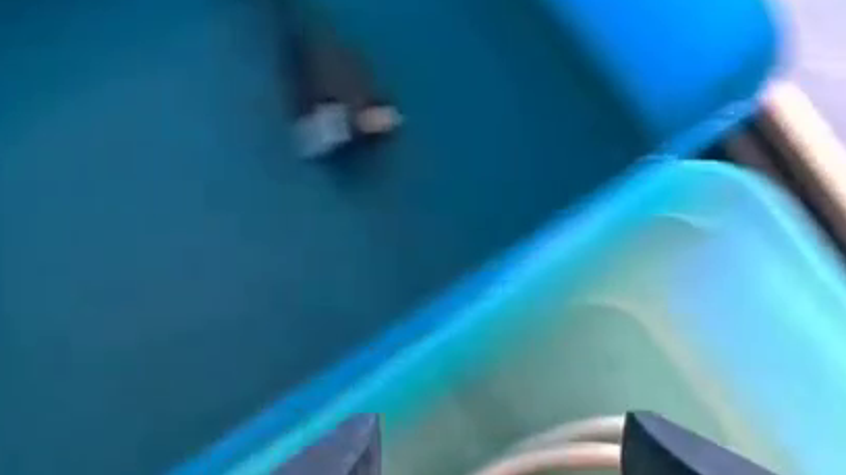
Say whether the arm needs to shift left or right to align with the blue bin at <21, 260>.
That's left.
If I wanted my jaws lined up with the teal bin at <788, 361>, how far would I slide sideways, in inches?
2.5 in right, approximately.
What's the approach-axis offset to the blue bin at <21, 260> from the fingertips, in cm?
Close to 8.5 cm.
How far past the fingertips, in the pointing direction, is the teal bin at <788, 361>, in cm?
About 4.0 cm, forward only.
